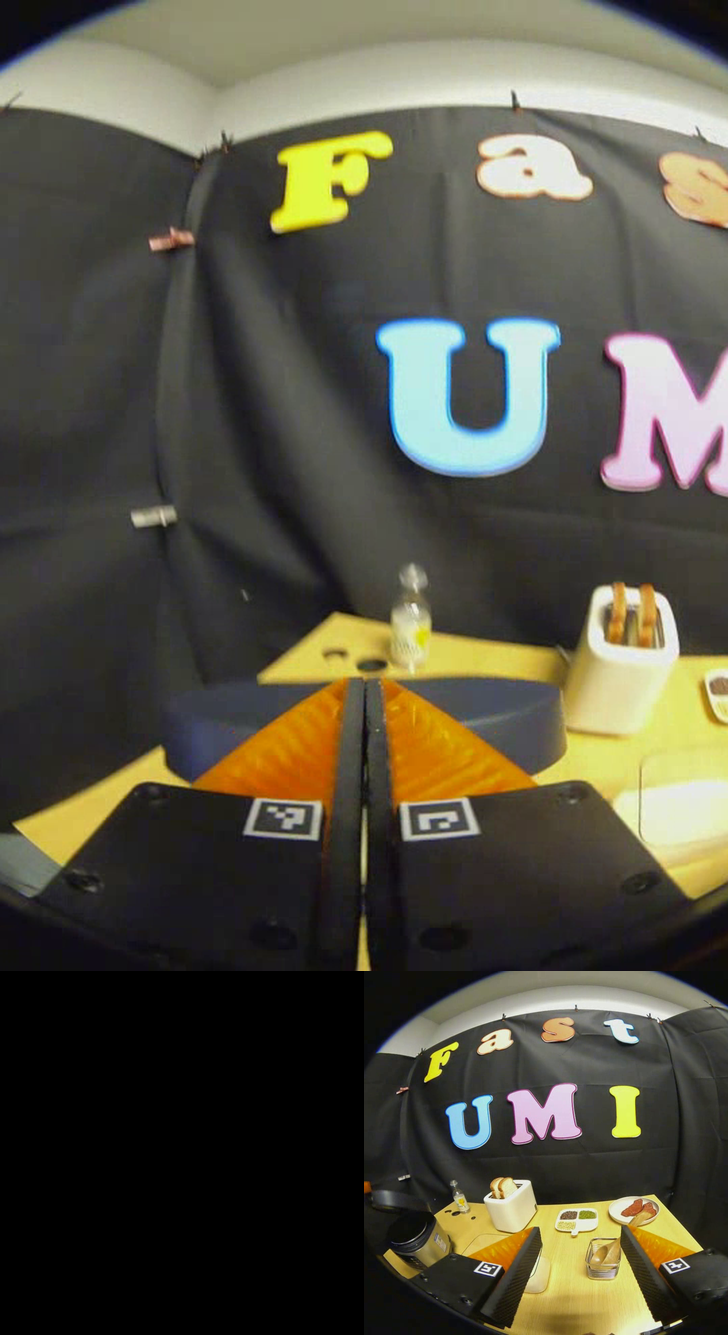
Please determine how far apart the point at (709, 1098) and the point at (615, 1065) are. Answer in centimetres.
The real-world distance between the point at (709, 1098) and the point at (615, 1065) is approximately 59.5cm.
I'd like the distance from the camera to the point at (680, 1114). Answer in centimetres.
The point at (680, 1114) lies at roughly 69.9cm from the camera.
i need the depth for the point at (667, 1232)
Answer in centimetres.
Looking through the camera, the point at (667, 1232) is about 33.8cm away.
